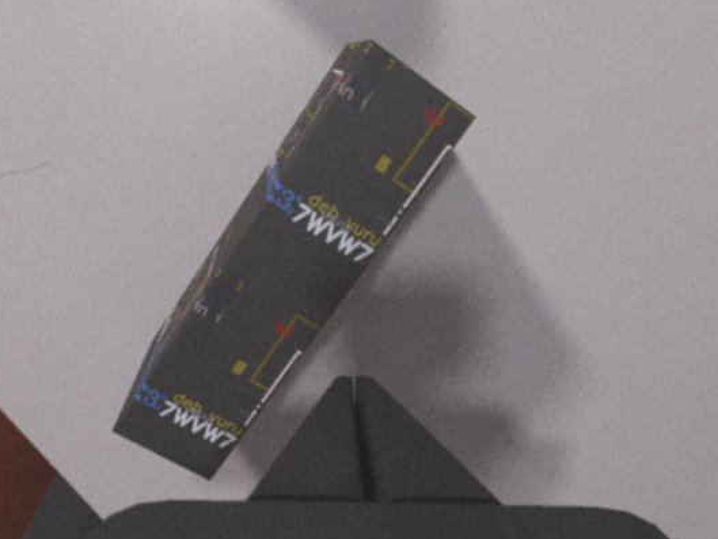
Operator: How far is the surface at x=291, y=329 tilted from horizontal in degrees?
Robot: 0
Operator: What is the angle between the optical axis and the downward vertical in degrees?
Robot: 21
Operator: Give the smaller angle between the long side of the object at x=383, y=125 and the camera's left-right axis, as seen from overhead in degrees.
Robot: 55
